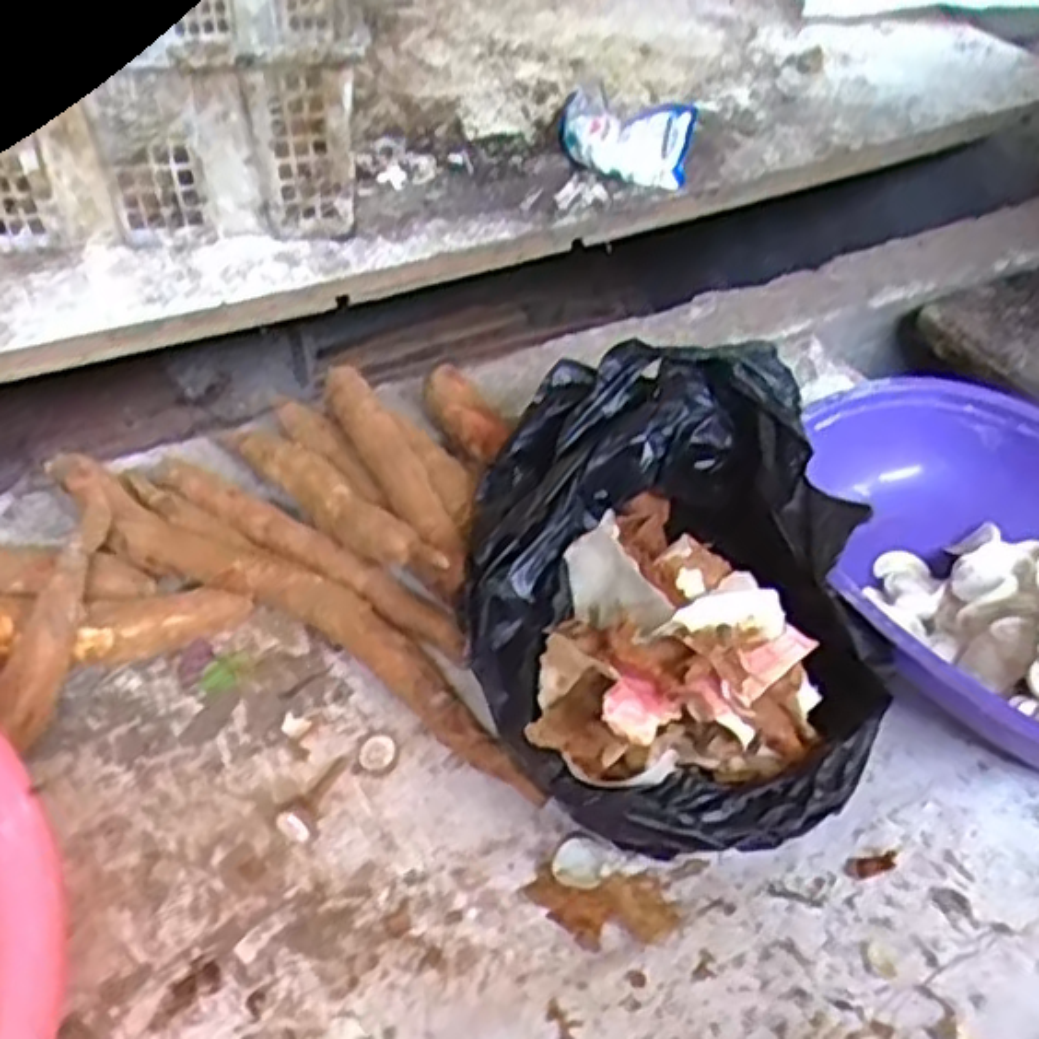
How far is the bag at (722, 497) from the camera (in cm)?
58.7
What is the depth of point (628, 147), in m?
0.942
